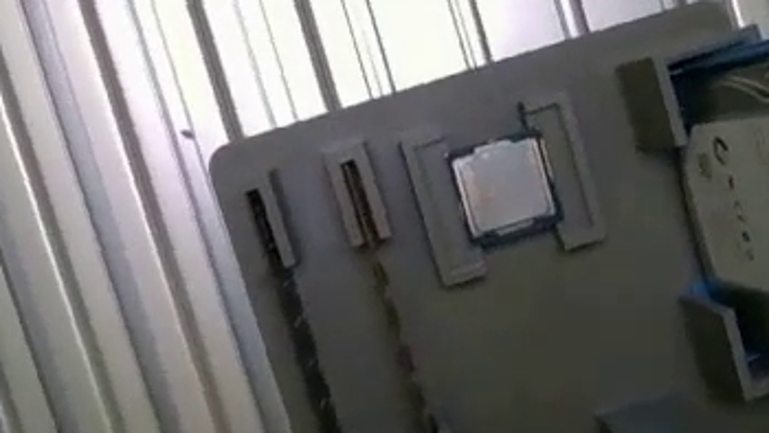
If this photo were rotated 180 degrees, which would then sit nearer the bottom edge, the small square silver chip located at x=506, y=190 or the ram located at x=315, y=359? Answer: The small square silver chip
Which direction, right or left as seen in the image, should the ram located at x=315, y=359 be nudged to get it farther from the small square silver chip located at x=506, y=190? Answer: Left
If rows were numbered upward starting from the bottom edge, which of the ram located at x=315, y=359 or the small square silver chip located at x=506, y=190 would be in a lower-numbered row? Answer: The ram
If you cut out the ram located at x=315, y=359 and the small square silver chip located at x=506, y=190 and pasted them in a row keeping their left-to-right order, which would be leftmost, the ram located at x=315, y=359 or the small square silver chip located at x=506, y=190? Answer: The ram
